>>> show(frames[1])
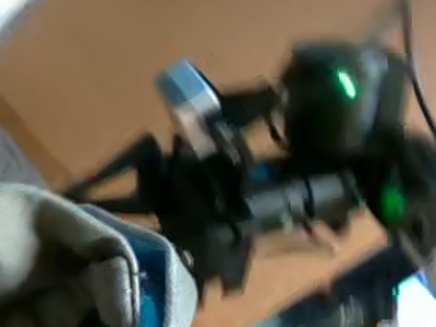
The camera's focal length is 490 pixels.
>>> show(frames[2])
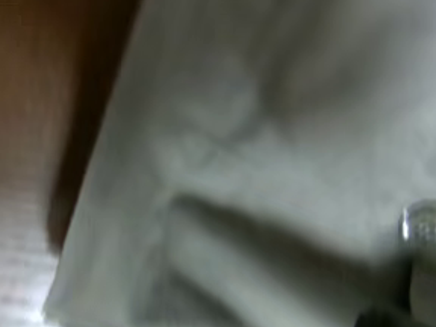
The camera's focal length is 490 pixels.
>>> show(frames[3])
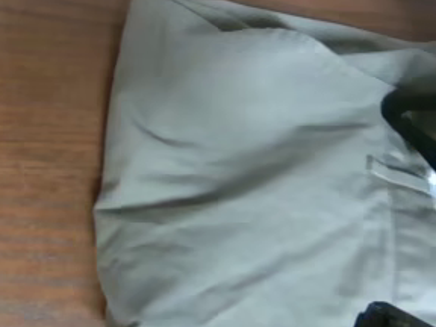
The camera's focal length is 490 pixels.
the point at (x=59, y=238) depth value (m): 0.298
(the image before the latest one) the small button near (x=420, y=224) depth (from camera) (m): 0.175
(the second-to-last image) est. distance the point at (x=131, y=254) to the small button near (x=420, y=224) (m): 0.096
